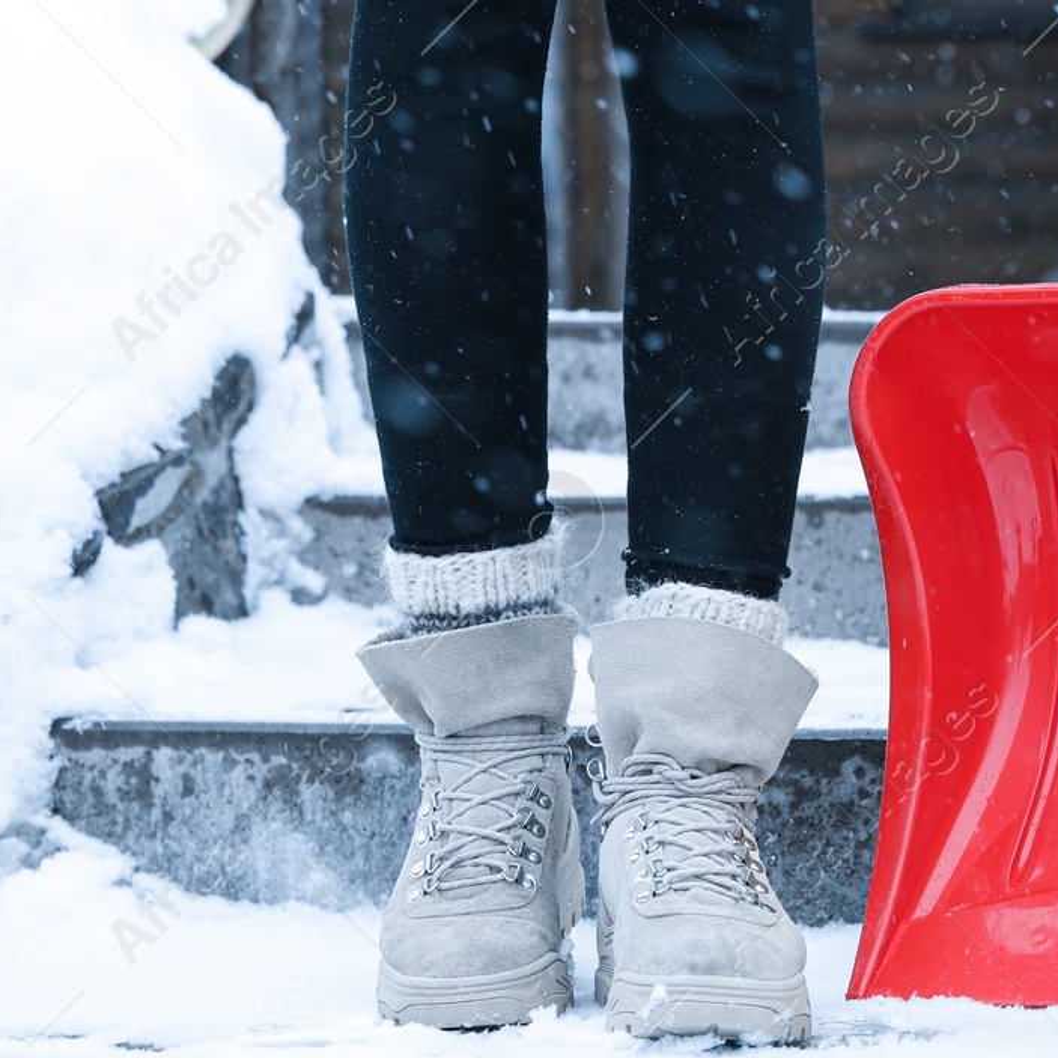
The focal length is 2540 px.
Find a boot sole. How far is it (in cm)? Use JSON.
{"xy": [706, 1009], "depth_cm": 120.9}
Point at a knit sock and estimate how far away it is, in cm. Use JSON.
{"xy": [473, 584], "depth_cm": 131.8}
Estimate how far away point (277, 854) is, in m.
1.531
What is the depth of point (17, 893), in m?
1.488
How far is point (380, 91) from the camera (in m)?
1.274
